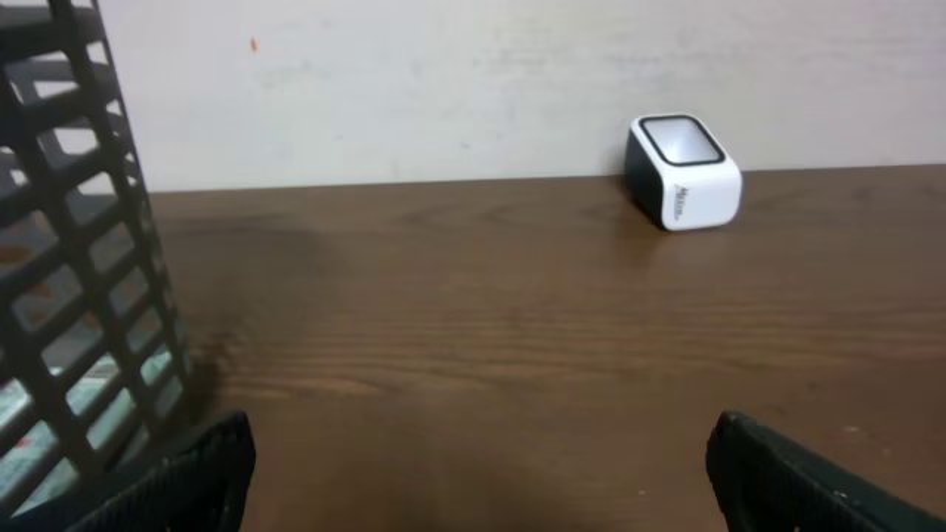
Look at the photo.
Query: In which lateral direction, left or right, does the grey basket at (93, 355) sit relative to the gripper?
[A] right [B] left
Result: [B]
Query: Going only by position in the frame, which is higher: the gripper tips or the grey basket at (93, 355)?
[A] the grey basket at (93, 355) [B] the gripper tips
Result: [A]
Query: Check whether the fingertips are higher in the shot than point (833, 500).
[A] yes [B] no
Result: [A]
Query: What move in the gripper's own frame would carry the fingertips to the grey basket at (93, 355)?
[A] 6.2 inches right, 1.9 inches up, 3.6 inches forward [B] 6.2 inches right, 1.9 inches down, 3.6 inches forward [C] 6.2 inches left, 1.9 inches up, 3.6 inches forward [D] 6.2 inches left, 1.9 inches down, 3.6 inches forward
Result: [D]
